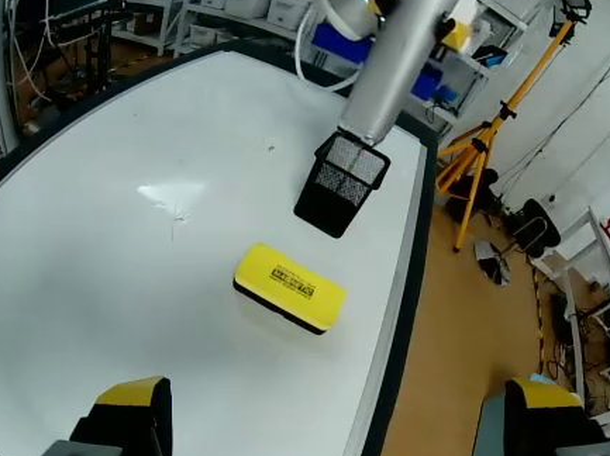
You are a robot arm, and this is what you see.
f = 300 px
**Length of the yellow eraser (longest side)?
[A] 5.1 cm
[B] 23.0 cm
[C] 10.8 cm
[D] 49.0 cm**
[C] 10.8 cm

